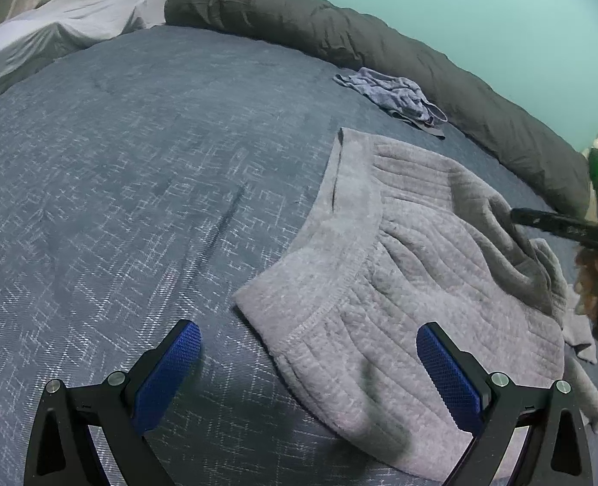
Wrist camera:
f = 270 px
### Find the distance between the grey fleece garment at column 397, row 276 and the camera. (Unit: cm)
~18.0 cm

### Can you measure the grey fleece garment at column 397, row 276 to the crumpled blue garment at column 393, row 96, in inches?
~19.0 in

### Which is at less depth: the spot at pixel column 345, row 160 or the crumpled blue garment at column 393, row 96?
the spot at pixel column 345, row 160

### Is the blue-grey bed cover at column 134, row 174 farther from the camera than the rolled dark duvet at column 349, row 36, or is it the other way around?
the rolled dark duvet

